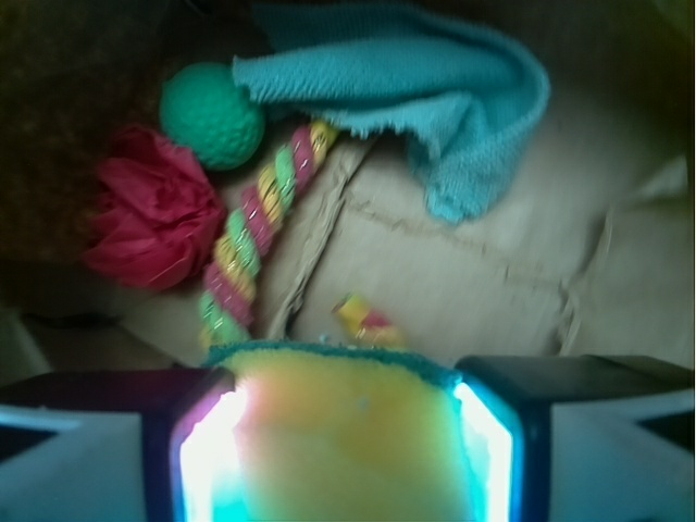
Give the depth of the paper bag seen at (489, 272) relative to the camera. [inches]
5.8 inches.
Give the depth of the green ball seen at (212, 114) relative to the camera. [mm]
123 millimetres.
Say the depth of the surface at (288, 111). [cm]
14.2 centimetres.
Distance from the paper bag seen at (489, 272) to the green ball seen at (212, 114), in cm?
12.2 centimetres.
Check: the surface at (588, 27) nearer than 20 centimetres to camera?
Yes.
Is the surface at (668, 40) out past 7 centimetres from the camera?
Yes.
